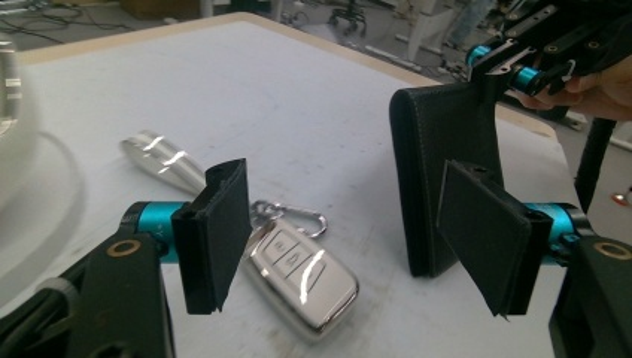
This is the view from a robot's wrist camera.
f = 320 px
the fob at pixel (301, 281) depth value - 16 centimetres
the surface at (63, 111) distance to camera - 25 centimetres
measured depth of the surface at (324, 270) - 17 centimetres
camera-to-surface at (63, 105) distance - 26 centimetres
